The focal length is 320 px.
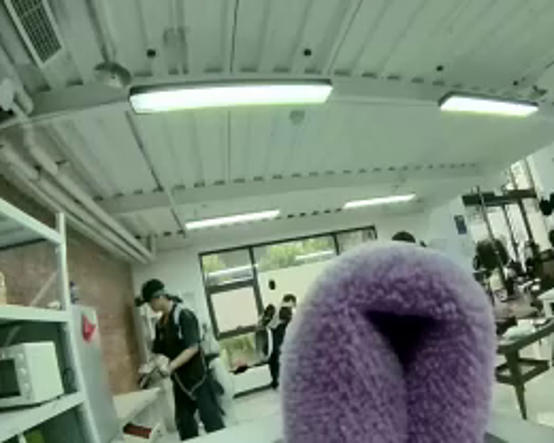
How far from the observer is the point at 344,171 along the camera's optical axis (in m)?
4.32

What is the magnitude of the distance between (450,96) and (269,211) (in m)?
2.84

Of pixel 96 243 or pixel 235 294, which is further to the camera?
pixel 235 294

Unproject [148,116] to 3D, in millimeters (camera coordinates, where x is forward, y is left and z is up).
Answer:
(2590, 1040, 825)

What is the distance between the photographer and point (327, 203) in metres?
4.87

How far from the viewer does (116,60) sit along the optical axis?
5.684 feet

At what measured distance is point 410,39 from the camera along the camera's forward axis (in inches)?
81.13

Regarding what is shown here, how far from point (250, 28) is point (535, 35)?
2240 millimetres

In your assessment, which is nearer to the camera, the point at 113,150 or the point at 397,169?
the point at 113,150

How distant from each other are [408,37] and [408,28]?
0.08 metres

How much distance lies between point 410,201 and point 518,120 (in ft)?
7.04

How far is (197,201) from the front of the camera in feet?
13.13

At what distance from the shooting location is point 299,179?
423.7cm

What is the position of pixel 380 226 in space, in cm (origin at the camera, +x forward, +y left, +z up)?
(512.2, -168.1, -7.7)

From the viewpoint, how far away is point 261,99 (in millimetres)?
1989

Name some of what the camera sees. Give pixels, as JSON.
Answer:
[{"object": "cloth", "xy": [386, 429]}]

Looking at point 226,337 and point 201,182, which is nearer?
point 201,182

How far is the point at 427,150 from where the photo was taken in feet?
12.87
